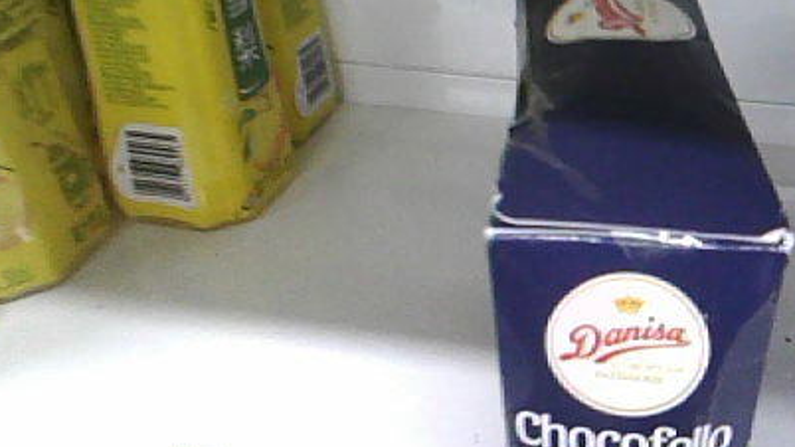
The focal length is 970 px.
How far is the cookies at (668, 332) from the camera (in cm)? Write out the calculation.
Physical size ~ 3.9 cm
Edge pixels: (495, 314), (768, 343)
Size in pixels = sqrt((768 - 495)**2 + (343 - 314)**2) = 275 px
Distance = focal length * physical size / size in pixels = 970 * 3.9 / 275 = 13.8 cm
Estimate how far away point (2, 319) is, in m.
0.32
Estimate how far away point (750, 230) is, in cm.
13.2
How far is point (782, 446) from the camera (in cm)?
26.6
